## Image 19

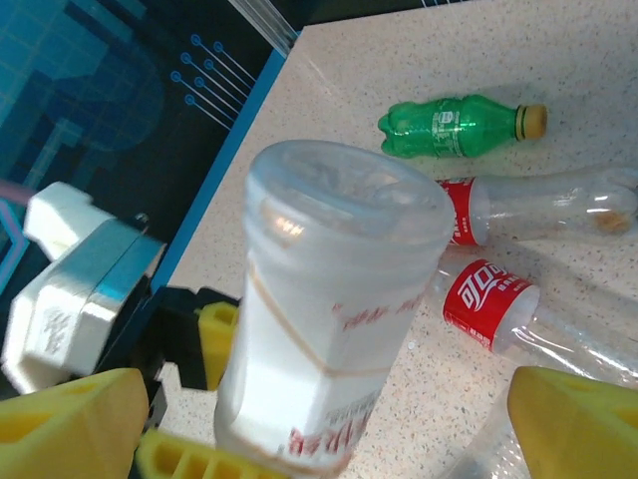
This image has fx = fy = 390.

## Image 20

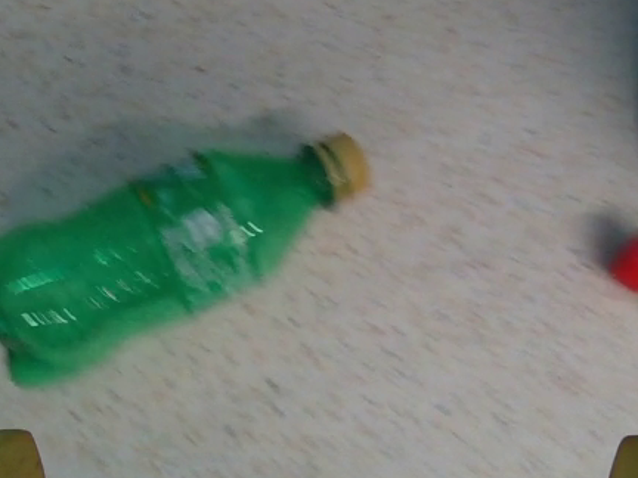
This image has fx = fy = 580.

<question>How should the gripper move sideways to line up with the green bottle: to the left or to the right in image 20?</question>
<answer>left</answer>
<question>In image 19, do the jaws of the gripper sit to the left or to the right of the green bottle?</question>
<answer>left</answer>
